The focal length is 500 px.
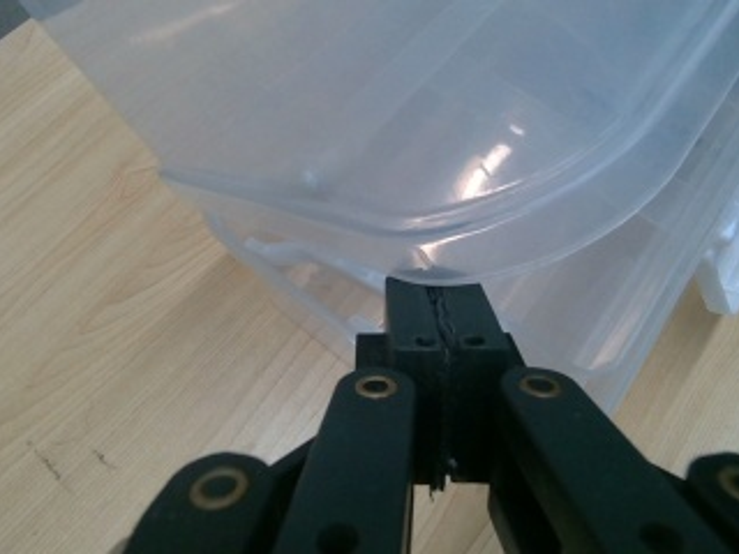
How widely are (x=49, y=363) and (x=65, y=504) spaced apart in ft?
0.36

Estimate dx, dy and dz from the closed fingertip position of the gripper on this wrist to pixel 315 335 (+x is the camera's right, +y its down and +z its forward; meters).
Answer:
(-0.046, 0.031, 0.215)

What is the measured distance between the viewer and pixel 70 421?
0.37 metres

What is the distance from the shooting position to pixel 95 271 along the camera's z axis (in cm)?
41.2

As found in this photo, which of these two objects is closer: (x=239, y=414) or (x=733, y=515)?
(x=733, y=515)

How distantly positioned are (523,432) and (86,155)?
488mm

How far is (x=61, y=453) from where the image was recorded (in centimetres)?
36.5

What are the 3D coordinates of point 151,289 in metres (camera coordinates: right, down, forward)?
(-0.168, 0.010, 0.388)

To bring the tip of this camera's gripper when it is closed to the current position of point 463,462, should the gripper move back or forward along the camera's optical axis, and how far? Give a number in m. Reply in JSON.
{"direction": "back", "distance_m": 0.030}

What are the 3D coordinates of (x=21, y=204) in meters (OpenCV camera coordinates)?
(-0.305, -0.064, 0.439)

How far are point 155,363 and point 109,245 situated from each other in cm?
12.0

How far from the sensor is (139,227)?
16.26 inches

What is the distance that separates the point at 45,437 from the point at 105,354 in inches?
2.95

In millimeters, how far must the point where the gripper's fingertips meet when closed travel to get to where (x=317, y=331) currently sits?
221

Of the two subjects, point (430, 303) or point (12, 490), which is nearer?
point (430, 303)

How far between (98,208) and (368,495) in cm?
45.1

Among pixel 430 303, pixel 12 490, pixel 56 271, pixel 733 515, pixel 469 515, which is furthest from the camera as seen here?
pixel 56 271

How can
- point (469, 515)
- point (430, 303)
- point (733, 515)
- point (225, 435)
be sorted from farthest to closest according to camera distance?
point (225, 435) > point (469, 515) > point (430, 303) > point (733, 515)

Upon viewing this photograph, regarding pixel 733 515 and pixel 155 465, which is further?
pixel 155 465

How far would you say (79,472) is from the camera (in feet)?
1.17

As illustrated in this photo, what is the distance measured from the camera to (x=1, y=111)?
46.2cm

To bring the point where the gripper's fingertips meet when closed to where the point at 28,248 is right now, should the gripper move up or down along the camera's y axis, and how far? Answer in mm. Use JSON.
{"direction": "up", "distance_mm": 32}

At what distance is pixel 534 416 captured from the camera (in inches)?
2.59

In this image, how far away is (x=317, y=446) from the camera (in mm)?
62

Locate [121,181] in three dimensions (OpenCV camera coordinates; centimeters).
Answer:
(-21.5, -8.3, 43.4)

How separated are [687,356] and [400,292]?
0.23 m

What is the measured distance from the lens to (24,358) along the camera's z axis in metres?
0.41
